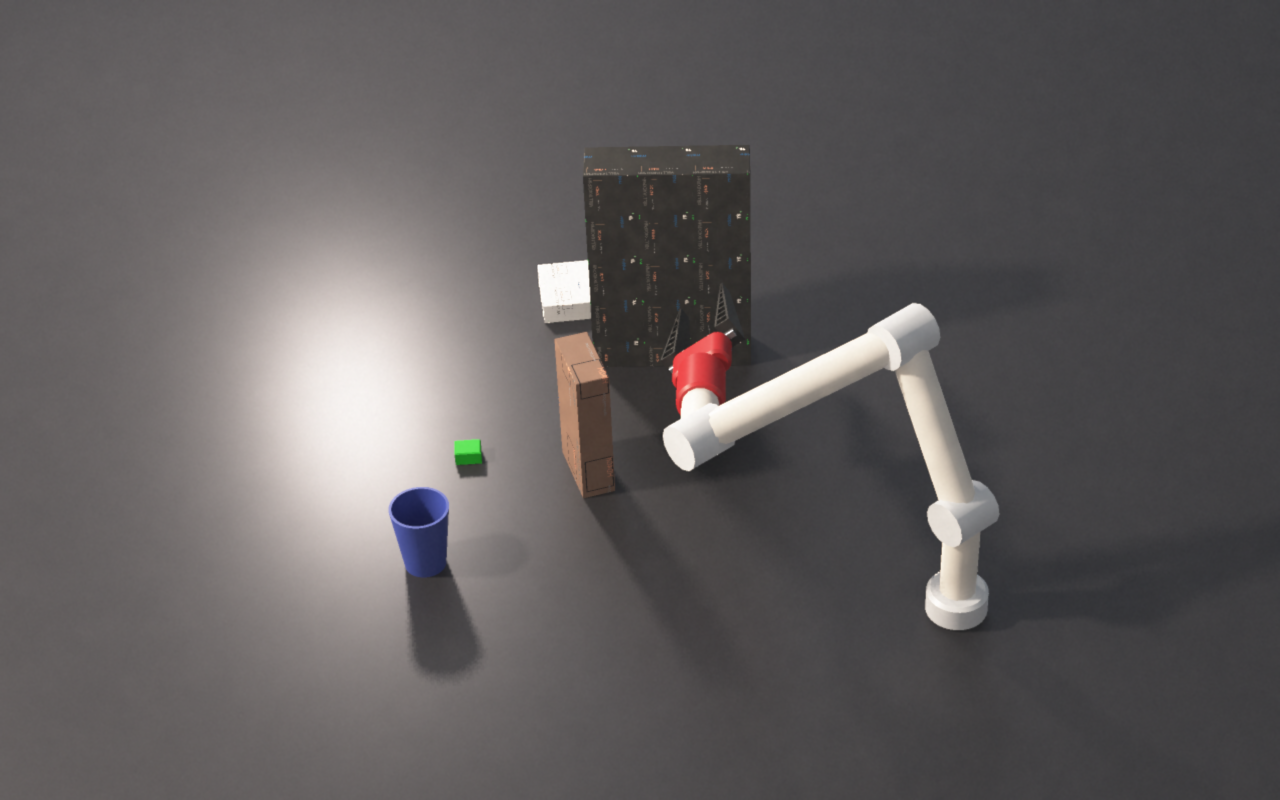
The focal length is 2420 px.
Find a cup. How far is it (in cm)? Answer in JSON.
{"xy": [421, 529], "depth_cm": 268.6}
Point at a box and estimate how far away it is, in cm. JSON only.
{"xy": [565, 291], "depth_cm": 309.6}
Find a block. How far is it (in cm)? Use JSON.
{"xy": [468, 452], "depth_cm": 288.0}
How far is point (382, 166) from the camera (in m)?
3.370
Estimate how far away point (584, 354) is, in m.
2.765
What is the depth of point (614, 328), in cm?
298.0
